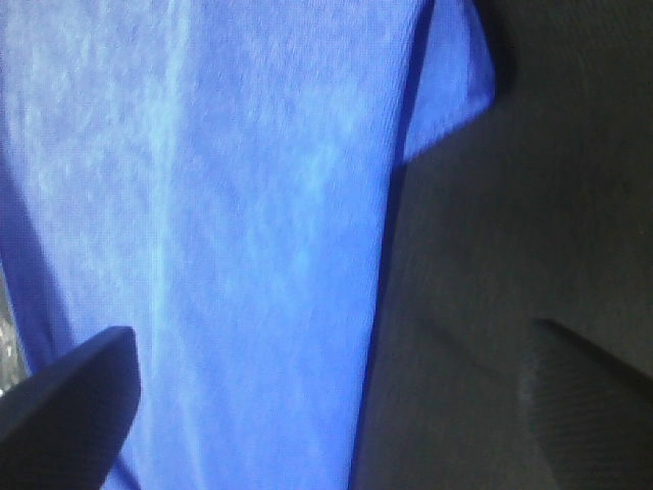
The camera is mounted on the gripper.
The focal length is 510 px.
Estimate the true distance between point column 177, row 149 and point column 15, row 378. A rough figure will do. Say it as you would aloud.

Twenty-seven centimetres

From where this photo was taken, how far away is point column 29, row 322? A rough figure will do. Say it as you would aloud.

Thirty-seven centimetres

Are the camera and point column 357, row 280 separated by more than 10 centimetres?

Yes

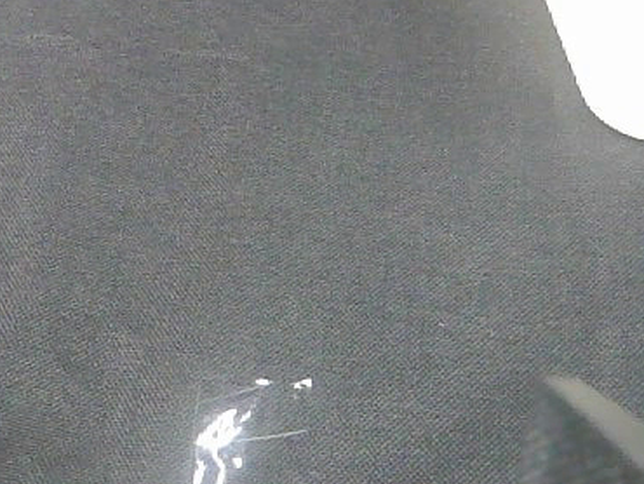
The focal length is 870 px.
Estimate the true distance between point column 549, row 303 and point column 61, row 138. A rough figure will do. Say it as you would aloud.

Twenty-three centimetres

From where this photo was taken, how far away is point column 543, row 303? A rough figure will do. Say it as you would aloud.

Thirty-eight centimetres

Are the camera and point column 549, row 303 separated by more than 27 centimetres?

Yes

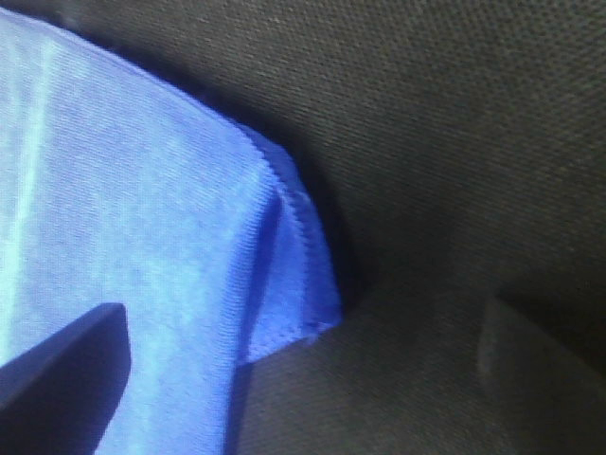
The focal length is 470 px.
Estimate the true distance between point column 196, row 54 and point column 118, row 190. A rough figure will do. Say it as you would aloud.

Six centimetres

From where this photo was taken, how far away is point column 483, row 240? A rough figure will do. Say it as you would aloud.

Twelve centimetres

Are the camera and point column 118, row 190 separated by more than 10 centimetres?

Yes

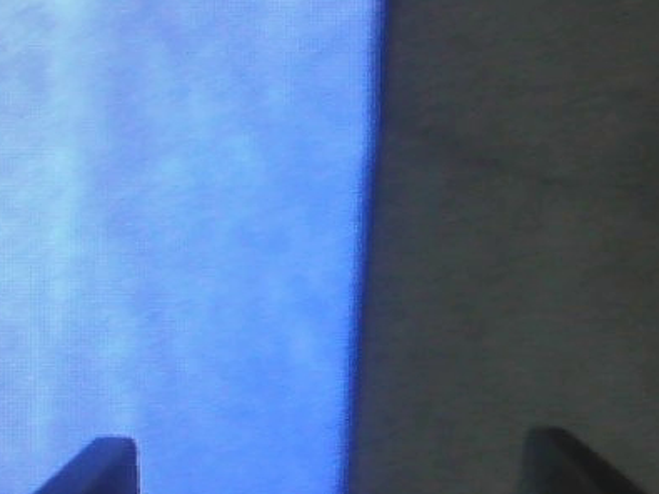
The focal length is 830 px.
Estimate the true distance between point column 117, row 4 and point column 257, row 24. A rough figure will do. Say it as you would aloud.

Six centimetres

From where this photo was taken, how far away is point column 419, row 201? A rough figure will do. Say it as you would aloud.

Thirty-one centimetres

Are the camera and point column 491, row 297 separated by more than 60 centimetres?

No

